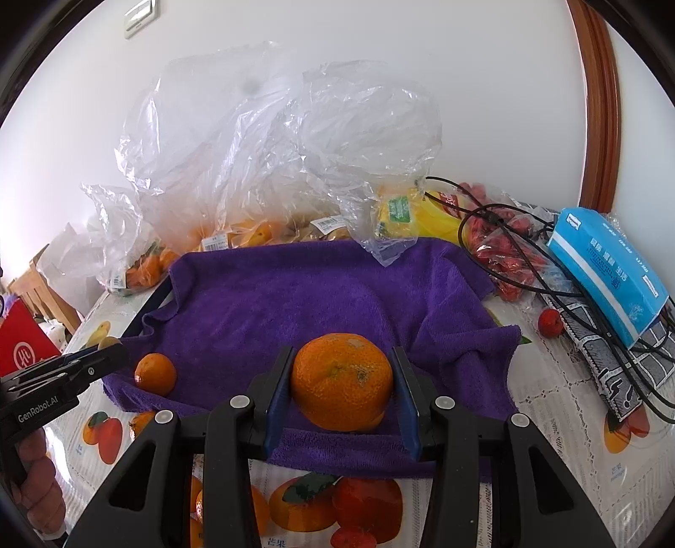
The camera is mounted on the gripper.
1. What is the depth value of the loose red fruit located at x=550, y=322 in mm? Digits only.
174
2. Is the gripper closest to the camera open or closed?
Its jaws are open, with space between the two fingertips.
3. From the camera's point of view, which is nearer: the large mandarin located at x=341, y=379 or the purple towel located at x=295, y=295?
large mandarin
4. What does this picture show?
A wrist-camera view shows a black two-fingered gripper with an orange fruit at its fingertips, above a table with a purple towel, plastic bags of fruit, a blue box and black cables.
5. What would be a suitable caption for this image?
A gripper at work with an orange fruit over a purple towel on a cluttered table.
